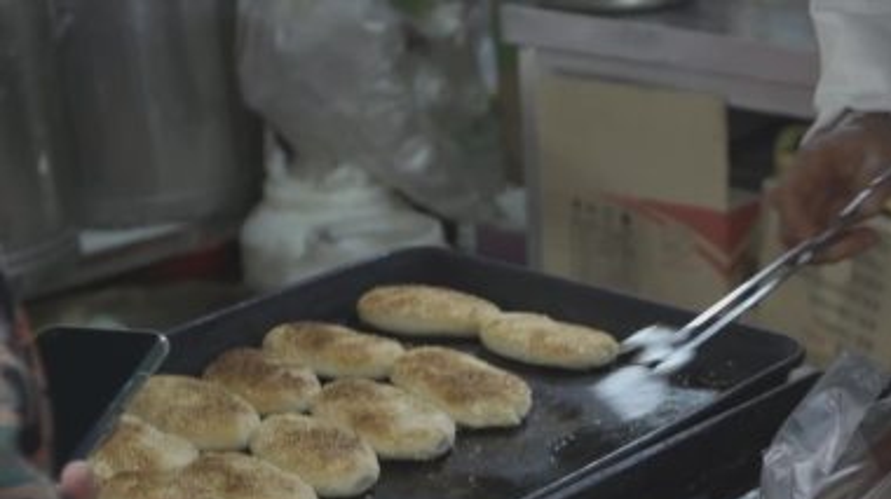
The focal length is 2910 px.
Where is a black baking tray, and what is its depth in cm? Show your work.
Location: (491, 450)
Edge pixels: (162, 371), (800, 361)
Size in the image = √((800 − 162)² + (371 − 361)²) = 638 px
True size ≈ 40.4 cm
Distance = focal length × true size / size in the image = 2910 × 40.4 / 638 = 184.3 cm
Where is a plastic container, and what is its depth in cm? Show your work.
Location: (324, 223)
Edge pixels: (240, 235), (434, 219)
Size in the image = √((434 − 240)² + (235 − 219)²) = 195 px
True size ≈ 18.1 cm
Distance = focal length × true size / size in the image = 2910 × 18.1 / 195 = 270.1 cm
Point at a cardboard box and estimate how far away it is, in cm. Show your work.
Location: (641, 190)
Edge pixels: (542, 78), (725, 291)
Size in the image = √((725 − 542)² + (291 − 78)²) = 281 px
True size ≈ 25.0 cm
Distance = focal length × true size / size in the image = 2910 × 25.0 / 281 = 258.9 cm
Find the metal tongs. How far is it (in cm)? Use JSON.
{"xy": [746, 294], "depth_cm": 180.2}
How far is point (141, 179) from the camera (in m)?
2.615
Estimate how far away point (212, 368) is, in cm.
187.6
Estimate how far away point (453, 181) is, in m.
2.773
